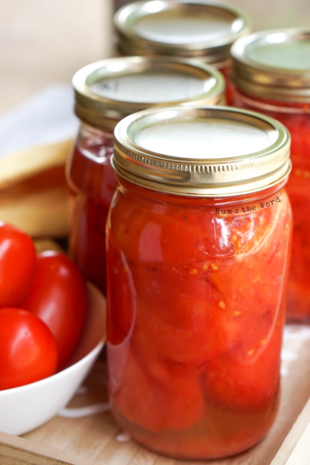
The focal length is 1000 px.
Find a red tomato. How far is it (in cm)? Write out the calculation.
Location: (59, 300)
Edges: (49, 250), (67, 362)
Apparent size = sqrt((67 - 49)**2 + (362 - 250)**2) = 113 px
Physical size ~ 6.6 cm
Distance = focal length * physical size / apparent size = 1000 * 6.6 / 113 = 58.4 cm
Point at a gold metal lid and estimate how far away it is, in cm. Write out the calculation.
Location: (201, 151)
Edges: (114, 148), (289, 153)
Apparent size = sqrt((289 - 114)**2 + (153 - 148)**2) = 175 px
Physical size ~ 8.8 cm
Distance = focal length * physical size / apparent size = 1000 * 8.8 / 175 = 50.3 cm
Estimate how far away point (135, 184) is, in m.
0.500
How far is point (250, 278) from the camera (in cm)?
50.7
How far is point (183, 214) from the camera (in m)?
0.495
